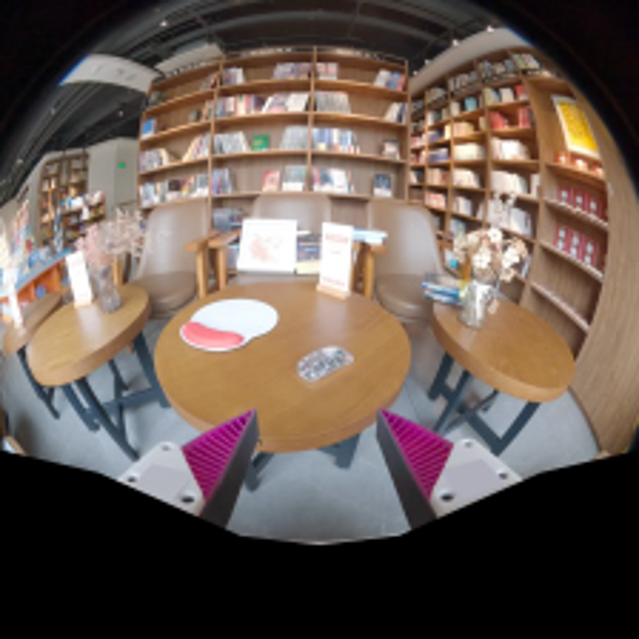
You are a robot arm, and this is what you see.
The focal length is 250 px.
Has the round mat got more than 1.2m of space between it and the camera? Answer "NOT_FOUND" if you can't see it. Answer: no
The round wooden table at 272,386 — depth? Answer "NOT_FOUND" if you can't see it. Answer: approximately 0.425m
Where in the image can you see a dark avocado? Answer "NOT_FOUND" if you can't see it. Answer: NOT_FOUND
